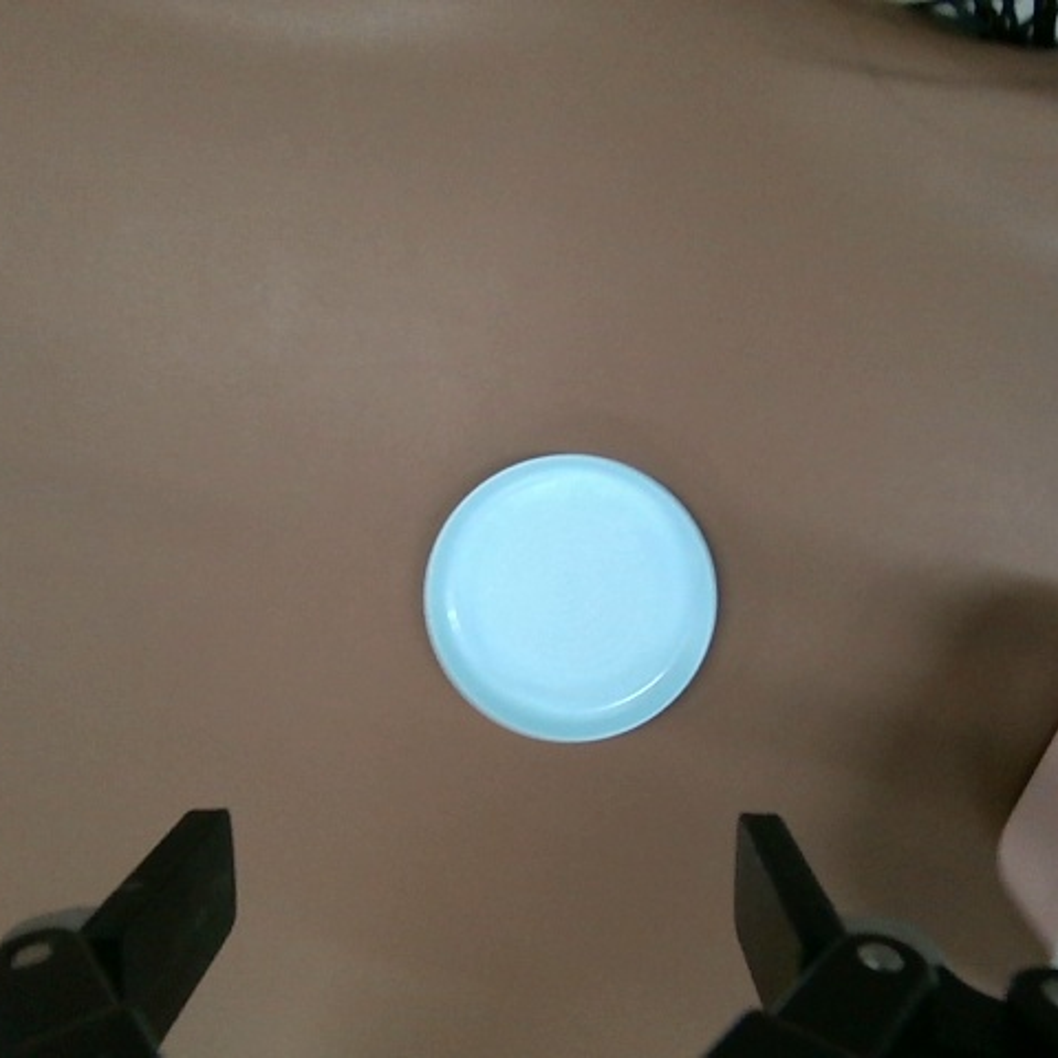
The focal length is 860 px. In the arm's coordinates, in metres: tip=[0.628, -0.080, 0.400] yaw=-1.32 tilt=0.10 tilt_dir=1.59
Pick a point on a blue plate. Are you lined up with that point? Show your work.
Blue plate: at (571, 598)
Spot straight below the gripper: (581, 592)
Offset right in the image: about -0.006 m
Offset up in the image: about -0.004 m
Image right, in the arm's axes = (cos(yaw), sin(yaw)) = (cos(-1.32), sin(-1.32)) = (0.248, -0.969)
Image up, in the arm's axes = (-sin(yaw), cos(yaw)) = (0.969, 0.248)
Move = offset right * image right + offset up * image up = -0.006 * (0.248, -0.969) + (-0.004) * (0.969, 0.248) = (-0.005, 0.005) m
Goal = tip + move = (0.628, -0.080) + (-0.005, 0.005) = (0.623, -0.075) m
Length of the move = sqrt((-0.005)^2 + 0.005^2) = 0.007 m
Lined up (within 0.02 m)? 0.007 < 0.02, so yes
